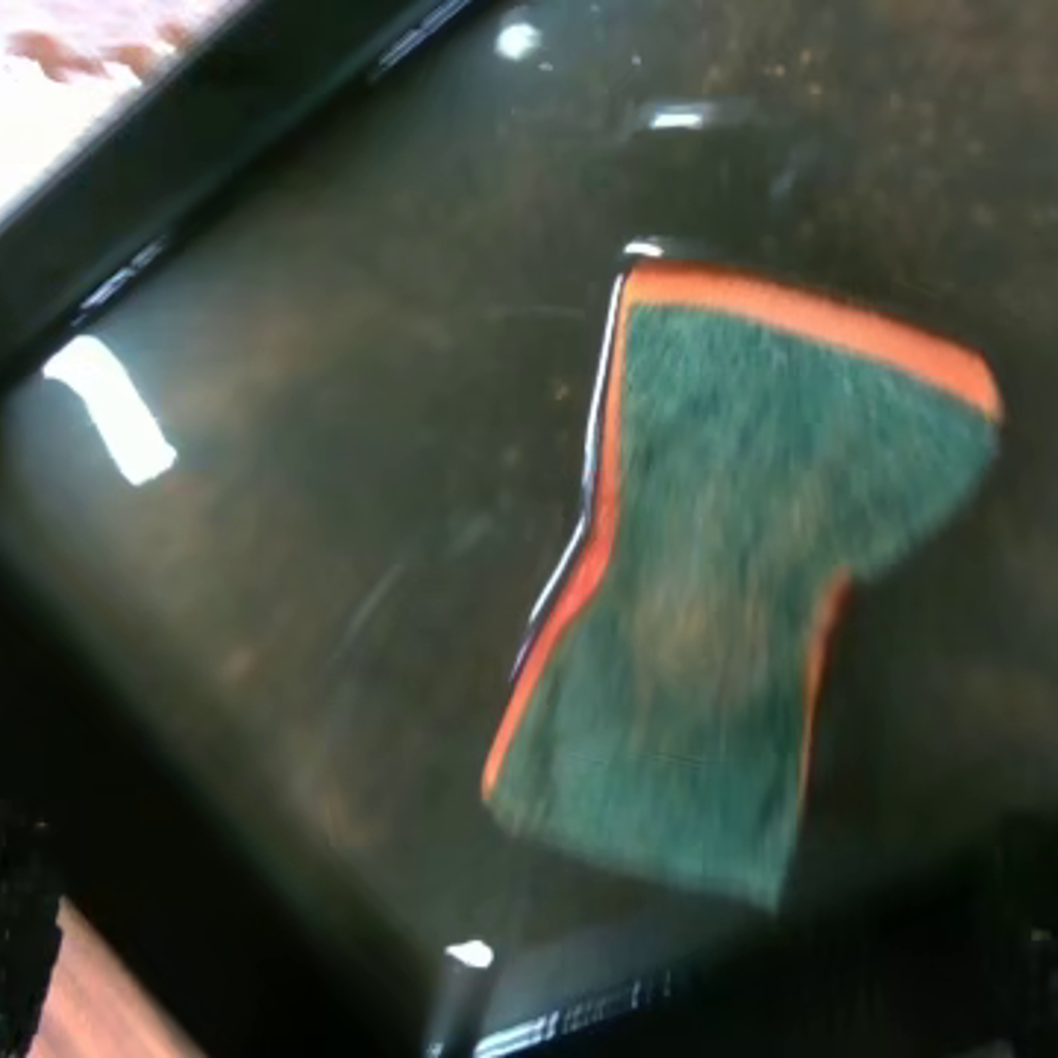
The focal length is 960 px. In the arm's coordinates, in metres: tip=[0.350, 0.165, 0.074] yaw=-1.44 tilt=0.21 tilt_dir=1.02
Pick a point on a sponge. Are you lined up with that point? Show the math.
Sponge: pixel (792, 436)
Where the gripper would land: (583, 581)
Offset right in the image ~ 0.030 m
Offset up in the image ~ 0.034 m
Image right, in the arm's axes = (cos(yaw), sin(yaw)) = (cos(-1.44), sin(-1.44)) = (0.130, -0.991)
Image up, in the arm's axes = (-sin(yaw), cos(yaw)) = (0.991, 0.130)
Move = offset right * image right + offset up * image up = 0.030 * (0.130, -0.991) + 0.034 * (0.991, 0.130) = (0.038, -0.025) m
Target = tip + move = (0.350, 0.165) + (0.038, -0.025) = (0.388, 0.140) m
Length of the move = sqrt(0.038**2 + (-0.025)**2) = 0.045 m
Lined up (within 0.02 m)? 0.045 >= 0.02, so no
